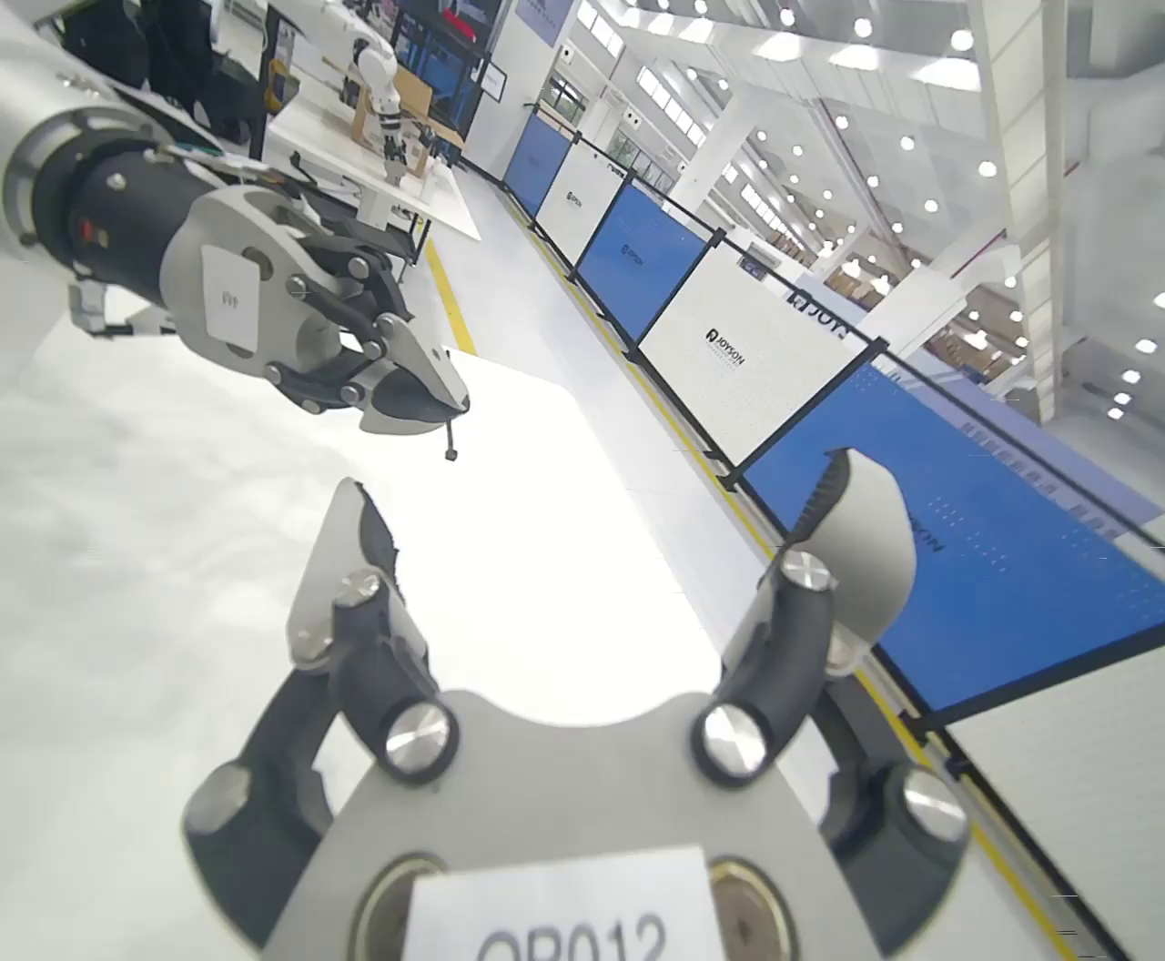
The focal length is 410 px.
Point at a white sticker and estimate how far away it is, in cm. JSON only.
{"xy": [228, 275], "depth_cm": 18.3}
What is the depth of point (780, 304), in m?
2.396
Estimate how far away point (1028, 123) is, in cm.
373.2
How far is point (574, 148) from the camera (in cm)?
407.6
